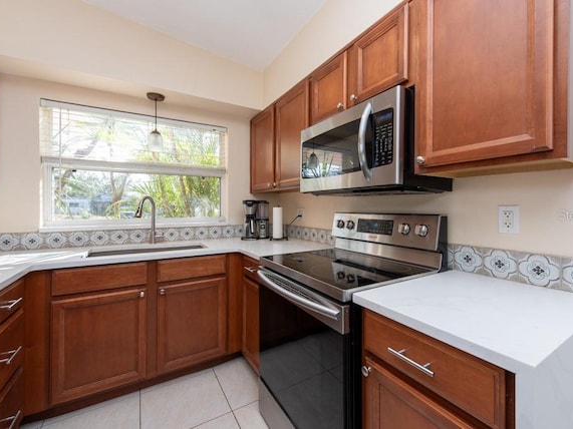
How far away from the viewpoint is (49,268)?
153 cm

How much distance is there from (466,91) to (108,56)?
2222mm

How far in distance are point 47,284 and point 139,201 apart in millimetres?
890

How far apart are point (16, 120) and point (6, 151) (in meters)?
0.22

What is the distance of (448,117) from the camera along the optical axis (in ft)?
3.27

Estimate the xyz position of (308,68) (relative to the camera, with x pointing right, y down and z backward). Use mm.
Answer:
(162, -1042, -1938)

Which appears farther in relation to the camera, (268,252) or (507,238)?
(268,252)

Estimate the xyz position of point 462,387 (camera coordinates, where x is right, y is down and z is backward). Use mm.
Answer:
(429, 422, -647)

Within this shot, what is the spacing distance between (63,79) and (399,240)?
2.49 metres

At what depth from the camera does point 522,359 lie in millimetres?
536

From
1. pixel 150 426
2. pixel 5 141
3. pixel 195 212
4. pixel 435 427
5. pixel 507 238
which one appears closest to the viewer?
pixel 435 427

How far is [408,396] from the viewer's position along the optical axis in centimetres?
78

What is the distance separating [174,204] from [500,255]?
7.83 feet

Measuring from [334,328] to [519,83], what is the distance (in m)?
0.99

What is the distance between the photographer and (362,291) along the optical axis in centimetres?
98

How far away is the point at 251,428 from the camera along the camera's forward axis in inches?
57.6

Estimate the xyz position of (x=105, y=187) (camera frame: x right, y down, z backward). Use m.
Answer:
(-1.46, -0.22, -2.27)

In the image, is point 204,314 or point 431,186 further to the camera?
point 204,314

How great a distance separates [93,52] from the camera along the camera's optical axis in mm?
1900

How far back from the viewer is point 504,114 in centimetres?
84

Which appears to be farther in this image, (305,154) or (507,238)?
(305,154)

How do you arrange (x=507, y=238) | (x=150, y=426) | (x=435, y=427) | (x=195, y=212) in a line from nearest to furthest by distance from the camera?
(x=435, y=427), (x=507, y=238), (x=150, y=426), (x=195, y=212)

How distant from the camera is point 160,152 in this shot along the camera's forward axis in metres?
2.43
